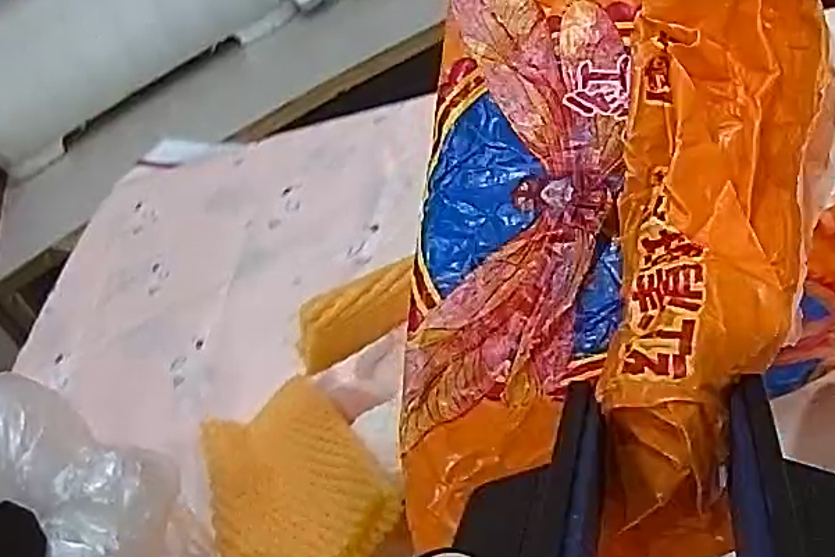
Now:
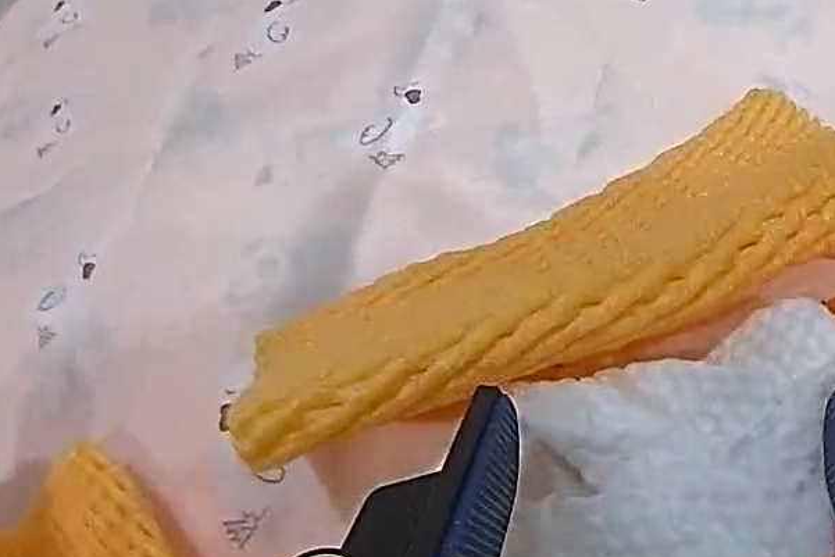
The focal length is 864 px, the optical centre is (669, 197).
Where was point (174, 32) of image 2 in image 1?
[225, 215]
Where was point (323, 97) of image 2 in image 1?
[324, 238]
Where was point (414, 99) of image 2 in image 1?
[376, 229]
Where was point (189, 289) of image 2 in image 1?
[262, 342]
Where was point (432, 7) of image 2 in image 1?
[380, 180]
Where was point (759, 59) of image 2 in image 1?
hidden
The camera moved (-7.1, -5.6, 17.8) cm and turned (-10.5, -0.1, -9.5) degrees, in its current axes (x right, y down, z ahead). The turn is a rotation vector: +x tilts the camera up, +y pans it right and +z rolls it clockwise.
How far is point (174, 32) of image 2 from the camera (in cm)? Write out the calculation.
Match in image 1: (225, 215)
Lens distortion: too large to triangulate
Estimated depth ≈ 27.8 cm
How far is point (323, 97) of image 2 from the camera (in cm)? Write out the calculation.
Match in image 1: (324, 238)
Lens distortion: too large to triangulate
Estimated depth ≈ 24.1 cm
